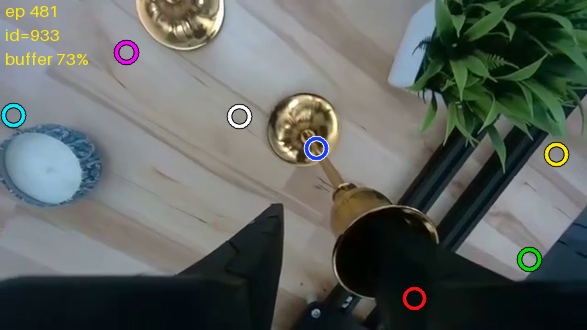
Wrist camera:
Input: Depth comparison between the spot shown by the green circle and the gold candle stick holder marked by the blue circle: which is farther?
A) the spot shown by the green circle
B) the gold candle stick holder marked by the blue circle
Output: A)
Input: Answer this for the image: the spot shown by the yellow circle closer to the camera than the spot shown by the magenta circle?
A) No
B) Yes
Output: A)
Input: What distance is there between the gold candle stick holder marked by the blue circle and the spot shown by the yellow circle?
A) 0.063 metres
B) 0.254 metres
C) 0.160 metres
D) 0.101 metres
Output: B)
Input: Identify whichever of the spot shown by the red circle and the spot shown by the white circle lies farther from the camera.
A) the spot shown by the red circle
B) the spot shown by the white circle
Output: B)
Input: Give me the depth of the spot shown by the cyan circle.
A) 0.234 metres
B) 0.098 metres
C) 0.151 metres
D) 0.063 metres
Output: A)
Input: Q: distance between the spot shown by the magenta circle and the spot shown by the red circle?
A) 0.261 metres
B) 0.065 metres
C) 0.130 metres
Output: A)
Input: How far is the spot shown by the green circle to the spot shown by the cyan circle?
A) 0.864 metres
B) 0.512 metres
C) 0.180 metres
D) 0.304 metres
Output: B)
